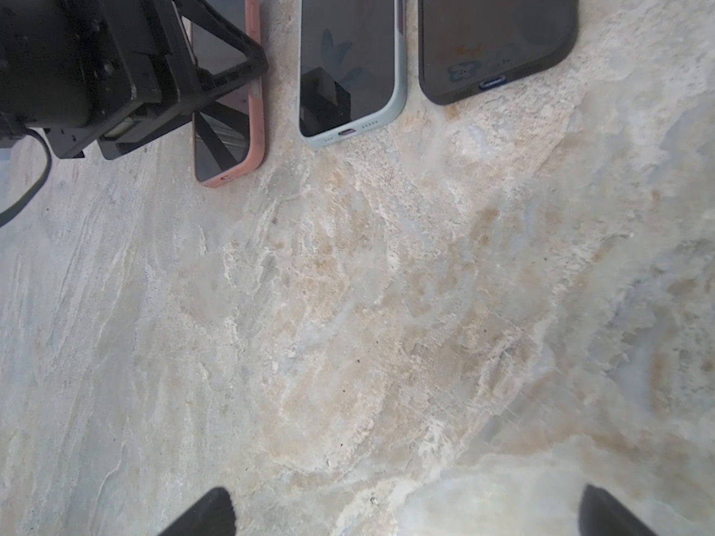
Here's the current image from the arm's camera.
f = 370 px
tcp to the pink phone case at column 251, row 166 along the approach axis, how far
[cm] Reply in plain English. For the fingertips to be even with the pink phone case, the arm must advance 20.7 centimetres.
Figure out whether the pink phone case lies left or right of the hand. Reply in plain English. Relative to my fingers, the pink phone case is on my left.
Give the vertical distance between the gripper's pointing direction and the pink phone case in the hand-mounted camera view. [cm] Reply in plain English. Measured in the wrist cam image, the pink phone case's vertical distance from the end effector's aim line is 5.0 centimetres up.
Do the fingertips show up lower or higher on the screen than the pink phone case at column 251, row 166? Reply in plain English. In the 2D image, the fingertips appear lower than the pink phone case at column 251, row 166.
